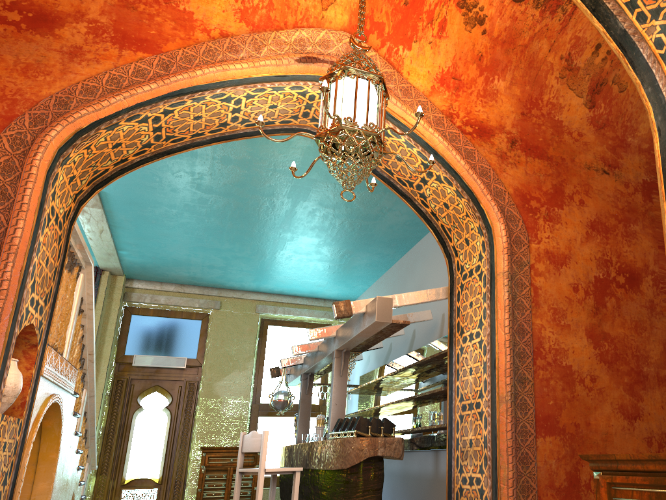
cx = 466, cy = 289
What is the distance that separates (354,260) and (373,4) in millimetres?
5484

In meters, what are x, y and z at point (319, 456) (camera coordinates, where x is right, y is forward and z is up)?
(-1.62, 6.22, -1.86)

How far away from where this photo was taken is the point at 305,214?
8059 millimetres

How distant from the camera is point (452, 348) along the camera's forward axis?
598 cm

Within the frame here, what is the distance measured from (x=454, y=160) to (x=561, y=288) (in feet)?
5.42

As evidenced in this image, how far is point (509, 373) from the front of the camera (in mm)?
4925

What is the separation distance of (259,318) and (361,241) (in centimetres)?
395

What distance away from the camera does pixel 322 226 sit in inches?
335

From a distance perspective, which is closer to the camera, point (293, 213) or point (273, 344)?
point (293, 213)

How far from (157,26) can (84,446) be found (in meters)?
5.87

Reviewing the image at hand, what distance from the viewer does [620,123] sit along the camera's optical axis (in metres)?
6.34

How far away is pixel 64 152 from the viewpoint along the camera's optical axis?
4.04 meters

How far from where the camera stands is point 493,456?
4.89 m

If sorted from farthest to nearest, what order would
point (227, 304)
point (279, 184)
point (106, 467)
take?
point (227, 304)
point (106, 467)
point (279, 184)

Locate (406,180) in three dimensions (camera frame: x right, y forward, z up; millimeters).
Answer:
(-674, 5996, 1179)

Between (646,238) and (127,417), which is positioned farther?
(127,417)

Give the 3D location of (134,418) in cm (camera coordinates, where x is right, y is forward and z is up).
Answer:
(-623, 1048, -243)

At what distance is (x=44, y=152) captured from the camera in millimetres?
3794

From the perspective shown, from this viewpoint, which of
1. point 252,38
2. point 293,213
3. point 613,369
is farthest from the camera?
point 293,213

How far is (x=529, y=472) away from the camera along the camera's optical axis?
4837 mm

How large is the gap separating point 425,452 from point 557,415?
10.4 feet

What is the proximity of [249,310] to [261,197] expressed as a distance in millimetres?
4801

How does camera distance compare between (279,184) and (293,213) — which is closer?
(279,184)
